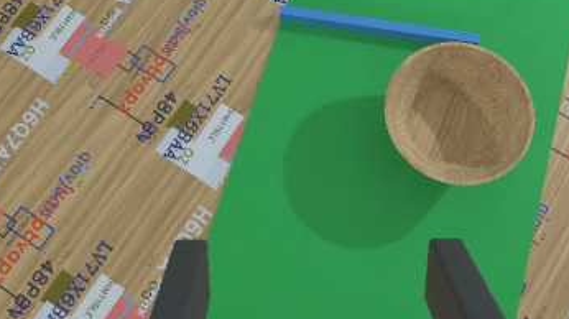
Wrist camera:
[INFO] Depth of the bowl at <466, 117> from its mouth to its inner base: 4.3 centimetres
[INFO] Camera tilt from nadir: 13 deg
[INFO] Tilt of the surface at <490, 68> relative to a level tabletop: 64 deg
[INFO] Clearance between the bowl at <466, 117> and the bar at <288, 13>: 3.2 centimetres
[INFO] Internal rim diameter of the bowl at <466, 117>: 10.8 centimetres
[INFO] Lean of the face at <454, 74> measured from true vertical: 32 deg
